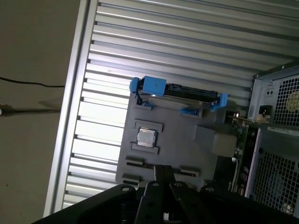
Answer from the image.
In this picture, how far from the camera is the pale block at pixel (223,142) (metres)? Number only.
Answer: 0.235
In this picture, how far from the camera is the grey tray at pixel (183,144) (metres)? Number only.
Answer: 0.371
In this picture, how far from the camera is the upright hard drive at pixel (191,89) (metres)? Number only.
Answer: 0.225
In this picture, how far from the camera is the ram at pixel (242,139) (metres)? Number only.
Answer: 0.300
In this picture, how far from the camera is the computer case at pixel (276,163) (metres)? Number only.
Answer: 0.268
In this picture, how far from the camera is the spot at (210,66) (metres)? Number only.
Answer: 0.377
